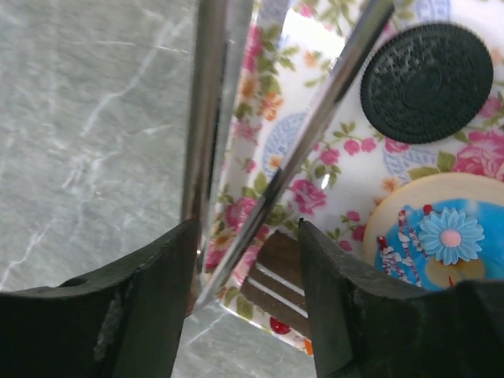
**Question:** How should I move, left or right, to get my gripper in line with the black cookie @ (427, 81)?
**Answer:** The black cookie @ (427, 81)? right.

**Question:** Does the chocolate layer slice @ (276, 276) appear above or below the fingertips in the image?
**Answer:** In the image, the chocolate layer slice @ (276, 276) is below the fingertips.

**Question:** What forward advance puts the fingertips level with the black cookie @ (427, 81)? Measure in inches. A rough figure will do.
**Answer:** The black cookie @ (427, 81) is 1 in ahead.

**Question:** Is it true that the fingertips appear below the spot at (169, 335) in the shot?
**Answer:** No.

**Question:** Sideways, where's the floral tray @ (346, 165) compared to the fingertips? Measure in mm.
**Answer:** Approximately 49 mm right.

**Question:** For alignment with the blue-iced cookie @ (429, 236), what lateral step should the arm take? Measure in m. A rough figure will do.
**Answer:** 0.07 m right to line up with the blue-iced cookie @ (429, 236).

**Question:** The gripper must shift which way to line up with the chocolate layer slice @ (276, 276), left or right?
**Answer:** right

